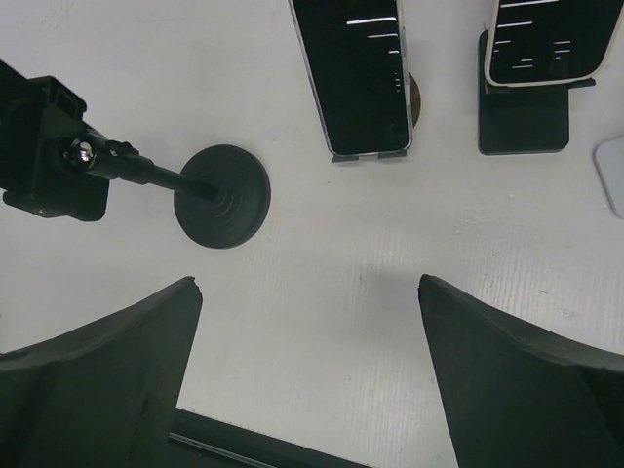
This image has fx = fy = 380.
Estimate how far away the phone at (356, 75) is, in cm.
28.9
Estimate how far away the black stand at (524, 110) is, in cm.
31.8
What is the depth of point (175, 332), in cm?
12.2
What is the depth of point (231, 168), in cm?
40.0
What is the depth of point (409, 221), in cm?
35.5
